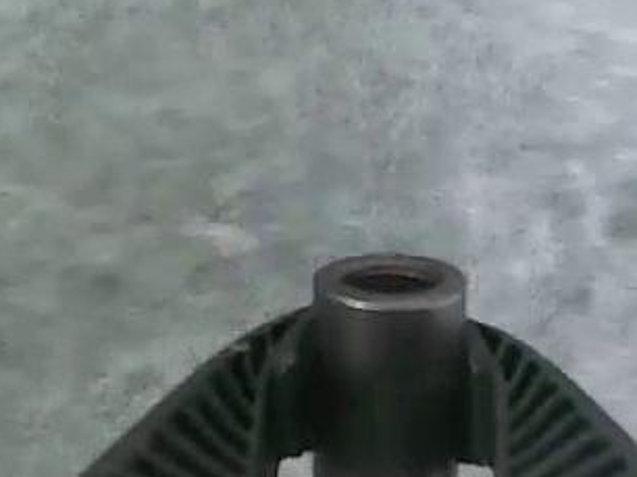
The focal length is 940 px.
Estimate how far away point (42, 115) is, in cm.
15.2
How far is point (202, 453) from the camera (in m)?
0.100
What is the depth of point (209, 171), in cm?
15.9
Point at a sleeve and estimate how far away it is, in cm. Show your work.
Position in the image: (384, 396)
Opposite edges: (307, 412), (467, 416)
Span in pixels = √((467 − 307)² + (416 − 412)²) = 160 px
Actual span ≈ 2.1 cm
Distance = focal length × actual span ÷ span in pixels = 940 × 2.1 ÷ 160 = 12.3 cm
